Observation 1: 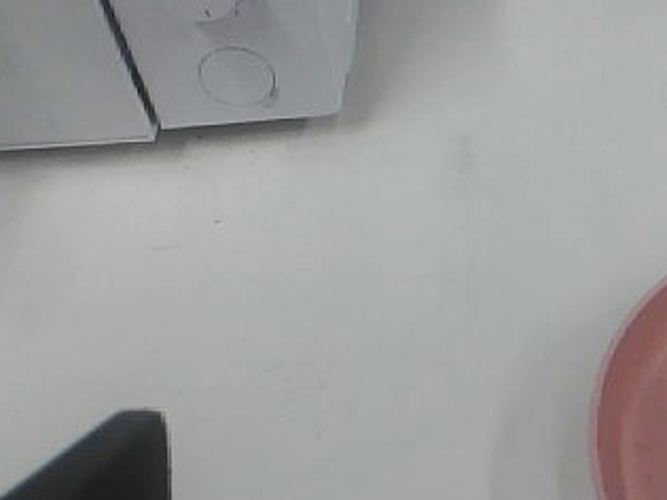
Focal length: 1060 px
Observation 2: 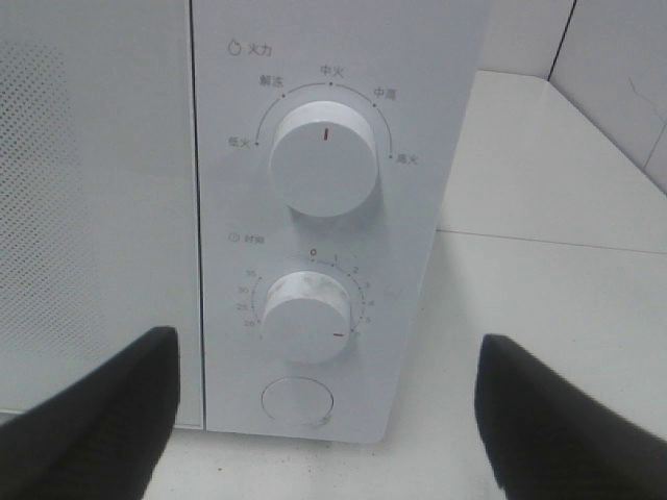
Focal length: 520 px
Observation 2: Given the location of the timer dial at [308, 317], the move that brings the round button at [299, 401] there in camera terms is 0.7cm to the right, 4.9cm up and 5.0cm back.
